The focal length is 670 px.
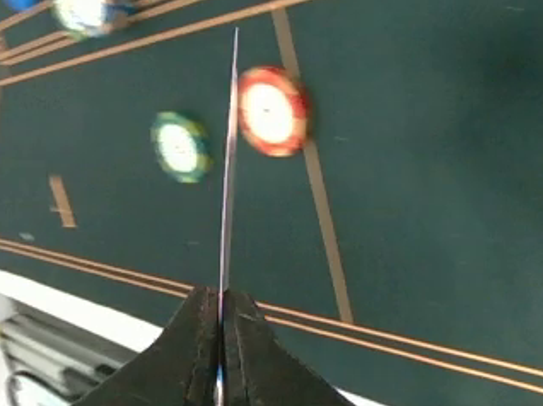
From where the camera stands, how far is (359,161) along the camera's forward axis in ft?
0.913

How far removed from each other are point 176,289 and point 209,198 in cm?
9.0

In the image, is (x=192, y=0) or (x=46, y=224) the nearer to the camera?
(x=192, y=0)

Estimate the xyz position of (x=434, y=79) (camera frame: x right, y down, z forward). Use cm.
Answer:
(5.7, -4.3, 23.9)

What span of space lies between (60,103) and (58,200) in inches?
3.70

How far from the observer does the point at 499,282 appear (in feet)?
0.817

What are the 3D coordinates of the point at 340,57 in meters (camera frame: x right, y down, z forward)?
(0.027, -0.057, 0.267)

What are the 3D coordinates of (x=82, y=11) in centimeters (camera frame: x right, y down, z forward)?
(-10.2, -10.4, 35.9)

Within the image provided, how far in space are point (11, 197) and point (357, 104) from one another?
0.438 m

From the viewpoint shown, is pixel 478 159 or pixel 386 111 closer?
pixel 478 159

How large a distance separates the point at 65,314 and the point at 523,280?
46.9cm

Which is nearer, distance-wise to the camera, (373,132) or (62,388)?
(373,132)

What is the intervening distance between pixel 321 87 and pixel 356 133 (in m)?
0.024

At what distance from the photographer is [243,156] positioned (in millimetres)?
334

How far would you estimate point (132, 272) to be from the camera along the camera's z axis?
1.549ft

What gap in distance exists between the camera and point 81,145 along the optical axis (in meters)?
0.462

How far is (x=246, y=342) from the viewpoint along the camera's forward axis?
10.6 centimetres

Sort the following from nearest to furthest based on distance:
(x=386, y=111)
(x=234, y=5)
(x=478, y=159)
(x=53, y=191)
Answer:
(x=478, y=159), (x=386, y=111), (x=234, y=5), (x=53, y=191)

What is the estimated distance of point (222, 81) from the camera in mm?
325

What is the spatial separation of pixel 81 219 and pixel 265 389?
0.444 m

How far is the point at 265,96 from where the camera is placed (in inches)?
11.66

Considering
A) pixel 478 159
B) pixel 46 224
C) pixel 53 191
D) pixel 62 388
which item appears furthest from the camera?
pixel 62 388

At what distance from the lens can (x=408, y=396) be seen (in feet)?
1.006
